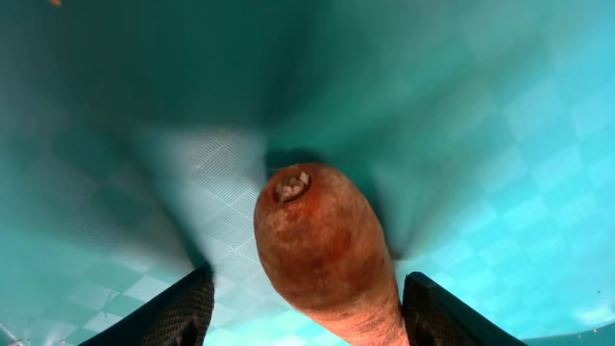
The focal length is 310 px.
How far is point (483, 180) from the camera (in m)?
0.083
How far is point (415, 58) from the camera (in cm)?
6.0
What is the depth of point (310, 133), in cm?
6.9
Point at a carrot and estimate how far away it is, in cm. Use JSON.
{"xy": [323, 254], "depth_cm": 6.6}
